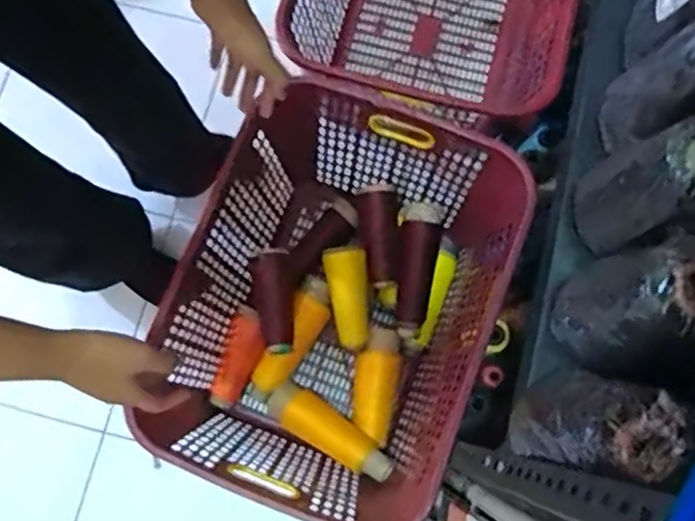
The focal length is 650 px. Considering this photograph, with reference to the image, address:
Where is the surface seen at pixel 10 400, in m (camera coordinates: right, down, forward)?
(-0.568, 0.236, 1.093)

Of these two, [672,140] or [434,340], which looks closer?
[672,140]

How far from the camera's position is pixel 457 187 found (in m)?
1.028

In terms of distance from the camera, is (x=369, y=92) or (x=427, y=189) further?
(x=427, y=189)

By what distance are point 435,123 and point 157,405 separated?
541mm

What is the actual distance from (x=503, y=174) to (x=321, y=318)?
37.5cm

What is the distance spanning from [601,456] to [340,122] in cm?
65.8

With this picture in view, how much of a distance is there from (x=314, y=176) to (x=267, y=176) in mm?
131

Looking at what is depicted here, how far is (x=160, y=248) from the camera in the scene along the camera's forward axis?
113.7cm

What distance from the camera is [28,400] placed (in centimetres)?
109.7

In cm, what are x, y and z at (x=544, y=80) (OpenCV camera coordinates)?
(29.4, -26.8, 97.8)

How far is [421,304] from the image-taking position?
1063 mm

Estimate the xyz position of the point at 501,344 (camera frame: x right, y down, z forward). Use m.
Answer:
(0.215, 0.117, 0.915)

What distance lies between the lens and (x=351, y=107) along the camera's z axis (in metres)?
0.944

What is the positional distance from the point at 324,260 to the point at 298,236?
5.93 inches

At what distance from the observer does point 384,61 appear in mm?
1237

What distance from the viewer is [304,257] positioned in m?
1.078

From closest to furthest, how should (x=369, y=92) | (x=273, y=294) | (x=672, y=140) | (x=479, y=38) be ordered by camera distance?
(x=672, y=140) < (x=369, y=92) < (x=273, y=294) < (x=479, y=38)

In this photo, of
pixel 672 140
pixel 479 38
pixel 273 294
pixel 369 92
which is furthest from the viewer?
pixel 479 38

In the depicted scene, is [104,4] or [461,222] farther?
[461,222]

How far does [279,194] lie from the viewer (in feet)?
3.642

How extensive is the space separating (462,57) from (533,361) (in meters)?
0.777

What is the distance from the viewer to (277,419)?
107.4cm
